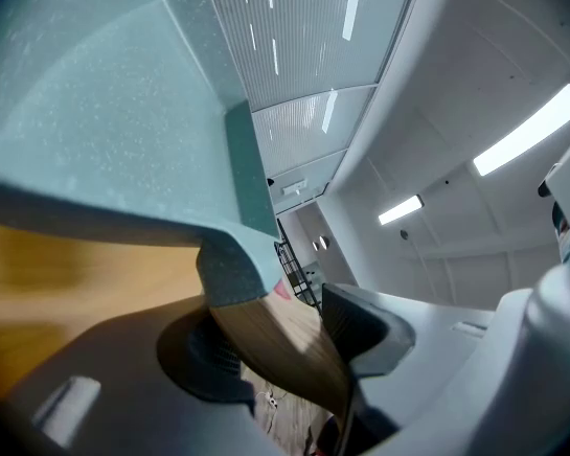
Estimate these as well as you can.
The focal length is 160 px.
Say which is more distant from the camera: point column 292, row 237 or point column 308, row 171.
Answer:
point column 292, row 237
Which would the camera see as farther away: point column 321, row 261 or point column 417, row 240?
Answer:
point column 321, row 261
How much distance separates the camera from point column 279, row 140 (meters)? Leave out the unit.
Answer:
1.5
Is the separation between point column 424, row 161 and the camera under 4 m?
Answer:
Yep.
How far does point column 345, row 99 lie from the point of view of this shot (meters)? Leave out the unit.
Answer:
1.2
